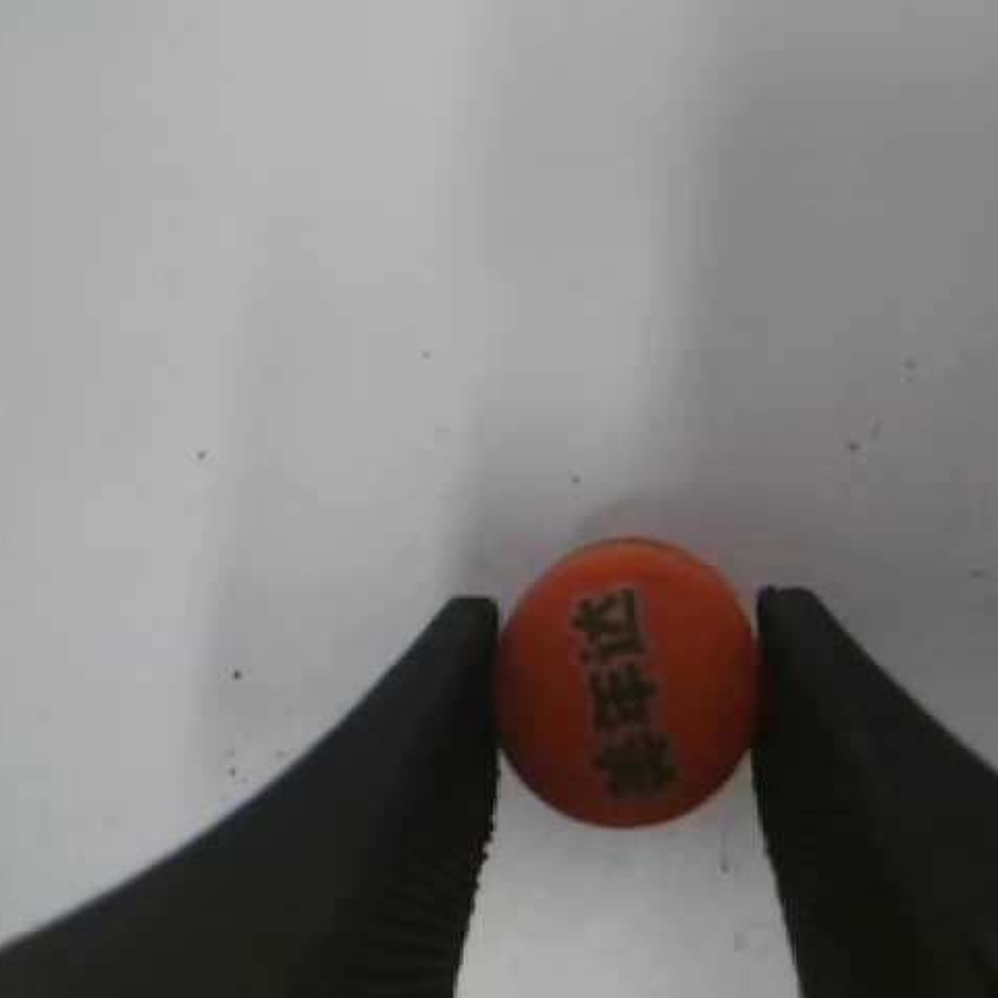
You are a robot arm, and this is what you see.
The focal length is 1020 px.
> How far from the cap at column 628, row 710 is the white table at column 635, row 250? Round it.
~6 cm.
> Determine the physical width of the cap. Round it.
~3 cm.
> depth of the cap
Round it.
~10 cm.
